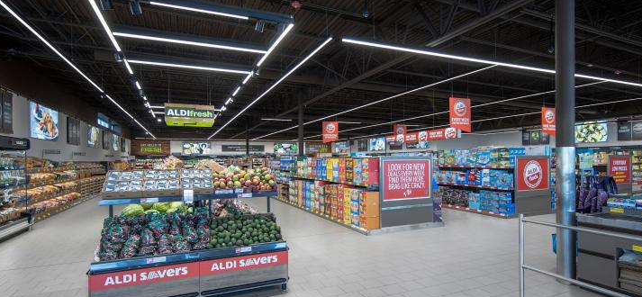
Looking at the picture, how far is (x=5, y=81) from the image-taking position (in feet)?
32.3

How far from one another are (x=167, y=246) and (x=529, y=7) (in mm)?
7851

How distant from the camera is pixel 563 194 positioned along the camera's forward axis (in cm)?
417

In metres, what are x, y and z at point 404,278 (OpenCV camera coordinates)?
(1.19, 1.85, 4.44)

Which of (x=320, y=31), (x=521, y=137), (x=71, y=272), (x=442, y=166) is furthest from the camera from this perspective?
(x=521, y=137)

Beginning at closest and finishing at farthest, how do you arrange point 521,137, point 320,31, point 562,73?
point 562,73 < point 320,31 < point 521,137

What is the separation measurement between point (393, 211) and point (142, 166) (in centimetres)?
1500

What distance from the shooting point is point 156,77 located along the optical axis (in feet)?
44.8

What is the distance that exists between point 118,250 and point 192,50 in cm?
828

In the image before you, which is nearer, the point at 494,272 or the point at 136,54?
the point at 494,272

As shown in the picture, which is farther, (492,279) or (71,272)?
(71,272)

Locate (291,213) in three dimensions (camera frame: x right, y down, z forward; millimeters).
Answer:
(-954, 2191, 10759)

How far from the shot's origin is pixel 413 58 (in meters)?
10.7

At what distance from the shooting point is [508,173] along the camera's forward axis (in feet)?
30.0

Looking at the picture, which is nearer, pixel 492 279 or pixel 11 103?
pixel 492 279

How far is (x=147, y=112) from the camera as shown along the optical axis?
23.0m

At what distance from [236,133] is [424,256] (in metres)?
29.0

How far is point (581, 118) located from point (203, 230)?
21886mm

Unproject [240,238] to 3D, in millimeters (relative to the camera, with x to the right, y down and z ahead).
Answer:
(-982, 1134, 4045)

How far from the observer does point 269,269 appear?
13.2ft

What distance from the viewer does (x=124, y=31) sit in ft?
18.3

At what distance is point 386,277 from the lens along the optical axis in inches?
177

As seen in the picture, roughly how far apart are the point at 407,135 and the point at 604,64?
11048 mm
